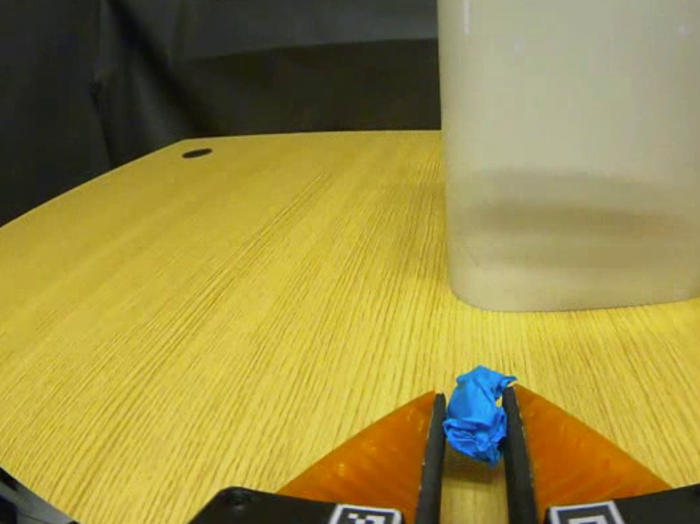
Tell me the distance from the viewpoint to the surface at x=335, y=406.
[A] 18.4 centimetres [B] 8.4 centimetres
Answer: [A]
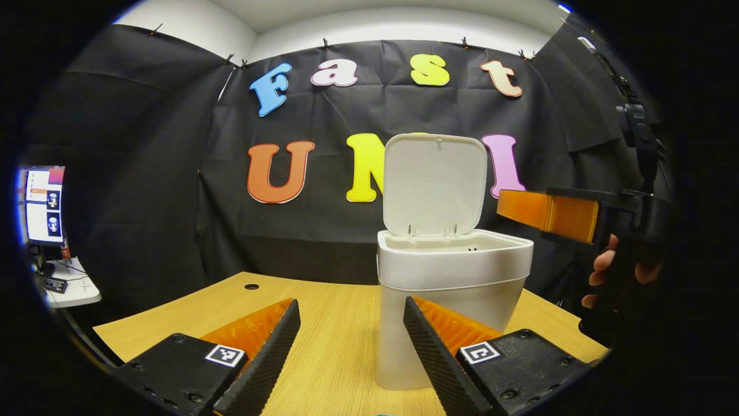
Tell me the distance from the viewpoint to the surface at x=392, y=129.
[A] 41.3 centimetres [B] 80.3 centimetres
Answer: [B]
